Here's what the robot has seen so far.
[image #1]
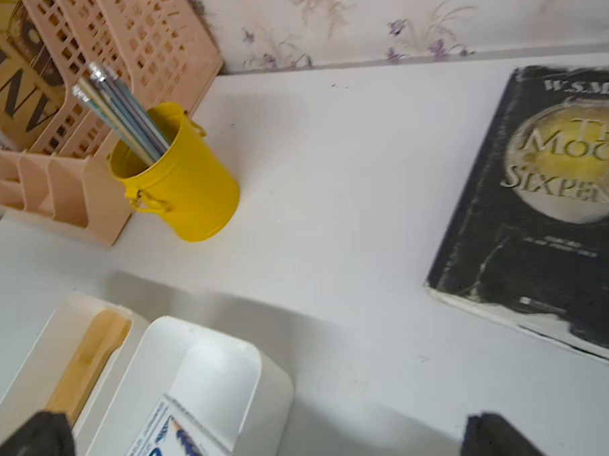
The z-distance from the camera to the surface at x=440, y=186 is 41.9 cm.
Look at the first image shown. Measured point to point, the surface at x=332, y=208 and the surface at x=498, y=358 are 18.8 cm apart.
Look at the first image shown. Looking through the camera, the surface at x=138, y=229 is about 55.6 cm away.
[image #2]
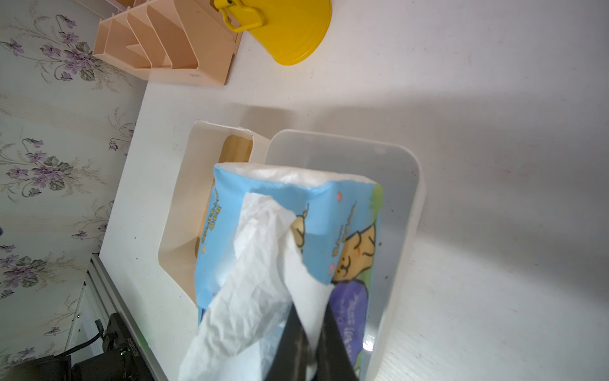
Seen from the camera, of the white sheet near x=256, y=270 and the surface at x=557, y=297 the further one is the surface at x=557, y=297.
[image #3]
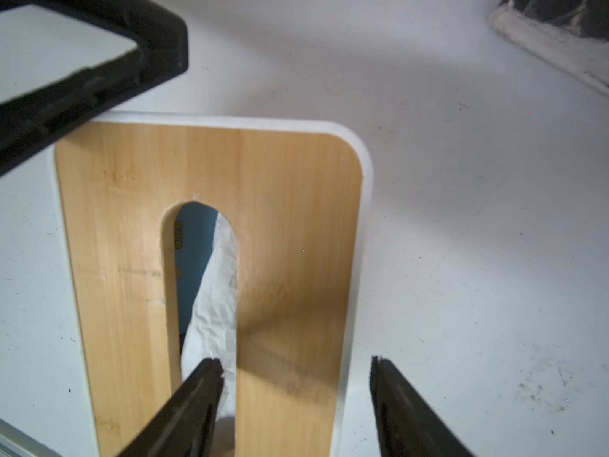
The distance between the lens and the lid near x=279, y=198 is 8.3 cm.
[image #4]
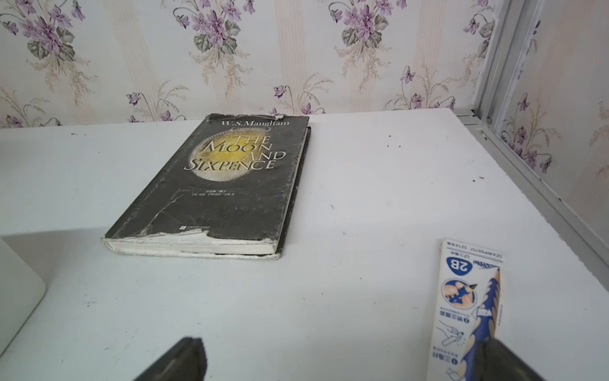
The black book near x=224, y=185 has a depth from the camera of 29.7 cm.
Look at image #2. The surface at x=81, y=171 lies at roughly 48.4 cm from the camera.
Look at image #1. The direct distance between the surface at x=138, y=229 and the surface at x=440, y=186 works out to 36.0 cm.
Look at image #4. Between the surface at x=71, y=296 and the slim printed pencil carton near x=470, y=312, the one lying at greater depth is the surface at x=71, y=296.
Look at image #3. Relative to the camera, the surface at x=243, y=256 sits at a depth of 8.7 cm.
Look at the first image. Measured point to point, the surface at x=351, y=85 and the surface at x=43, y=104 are 44.6 cm apart.
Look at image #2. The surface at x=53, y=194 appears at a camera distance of 46.0 cm.
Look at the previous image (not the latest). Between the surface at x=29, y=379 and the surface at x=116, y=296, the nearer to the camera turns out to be the surface at x=116, y=296.
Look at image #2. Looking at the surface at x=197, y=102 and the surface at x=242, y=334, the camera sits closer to the surface at x=242, y=334.
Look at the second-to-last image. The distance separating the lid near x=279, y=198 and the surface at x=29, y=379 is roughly 33.2 cm.
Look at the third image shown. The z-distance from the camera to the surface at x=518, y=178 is 17.5 cm.
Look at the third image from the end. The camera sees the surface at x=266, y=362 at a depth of 8.5 cm.
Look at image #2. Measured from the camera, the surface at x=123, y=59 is 40.5 cm away.
